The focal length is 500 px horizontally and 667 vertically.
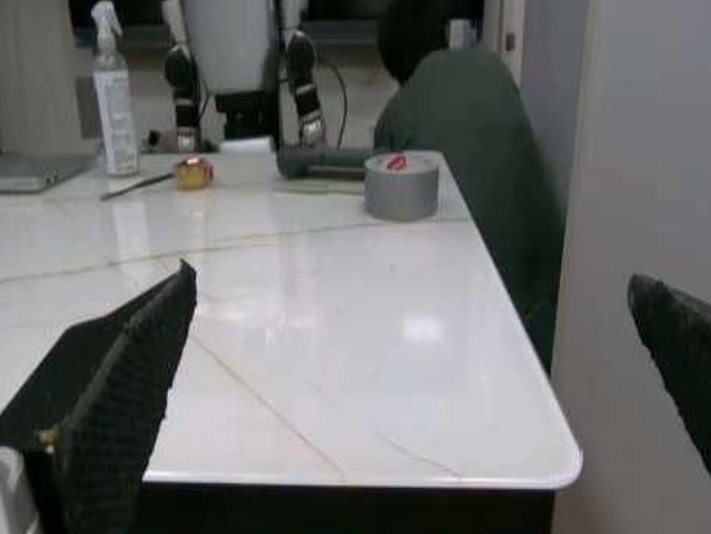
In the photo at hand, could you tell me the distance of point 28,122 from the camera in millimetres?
2745

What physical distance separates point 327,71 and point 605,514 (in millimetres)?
2043

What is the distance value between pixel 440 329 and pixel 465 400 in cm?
8.5

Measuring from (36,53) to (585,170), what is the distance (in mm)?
2834

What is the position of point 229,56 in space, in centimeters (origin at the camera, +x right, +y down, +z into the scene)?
(-27.2, -33.9, 107.9)

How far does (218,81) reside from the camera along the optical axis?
1098mm

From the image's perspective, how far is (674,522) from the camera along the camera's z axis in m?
0.829

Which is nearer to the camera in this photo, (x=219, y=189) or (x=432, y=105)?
(x=219, y=189)

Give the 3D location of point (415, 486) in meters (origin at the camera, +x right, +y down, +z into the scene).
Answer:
(0.035, 0.096, 0.289)

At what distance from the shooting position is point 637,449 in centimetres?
87.6

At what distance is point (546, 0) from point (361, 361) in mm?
1332

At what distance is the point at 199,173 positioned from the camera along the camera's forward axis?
0.810 meters

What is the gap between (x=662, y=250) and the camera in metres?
0.791

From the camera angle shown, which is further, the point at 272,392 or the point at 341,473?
the point at 272,392

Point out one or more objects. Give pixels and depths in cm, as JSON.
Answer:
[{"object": "tabletop", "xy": [332, 368], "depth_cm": 38.4}]

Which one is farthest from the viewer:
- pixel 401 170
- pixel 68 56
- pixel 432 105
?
pixel 68 56

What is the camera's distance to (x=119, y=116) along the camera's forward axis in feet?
2.822

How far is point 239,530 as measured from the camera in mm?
310
